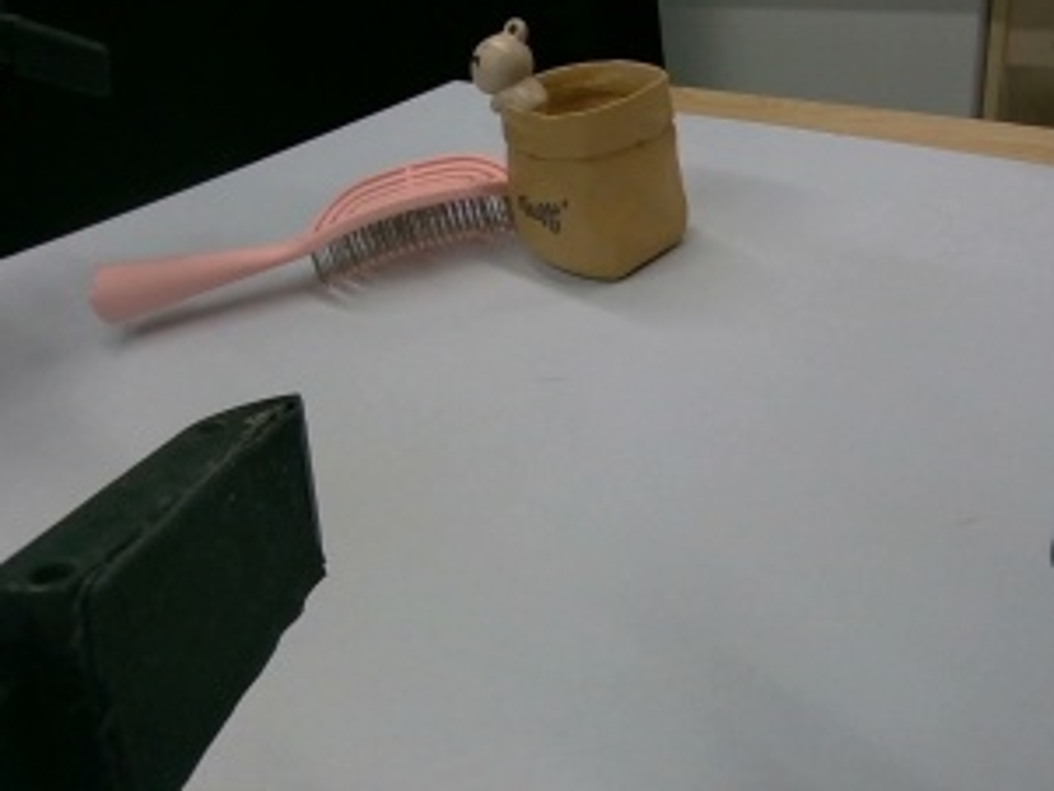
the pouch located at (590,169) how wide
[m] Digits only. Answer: 0.074
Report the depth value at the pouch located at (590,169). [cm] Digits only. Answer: 31.1
